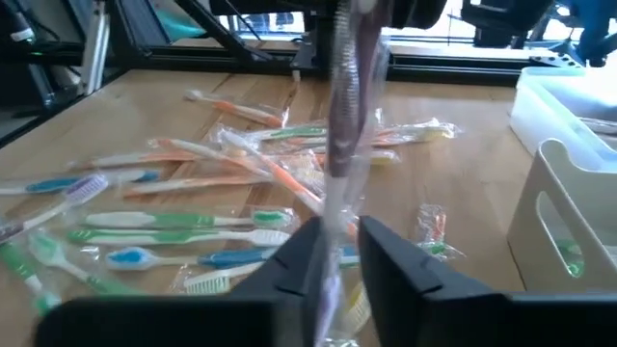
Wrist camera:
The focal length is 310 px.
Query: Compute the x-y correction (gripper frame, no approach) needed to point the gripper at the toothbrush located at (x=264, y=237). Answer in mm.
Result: 49 millimeters to the left / 75 millimeters down.
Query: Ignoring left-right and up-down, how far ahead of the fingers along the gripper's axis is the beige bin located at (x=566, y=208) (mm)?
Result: 60 millimeters.
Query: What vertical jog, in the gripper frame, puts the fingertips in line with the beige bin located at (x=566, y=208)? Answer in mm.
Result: 24 millimeters down.
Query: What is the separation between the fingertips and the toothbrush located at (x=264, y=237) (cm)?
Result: 14.3 centimeters.
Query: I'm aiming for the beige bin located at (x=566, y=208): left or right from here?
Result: Right.
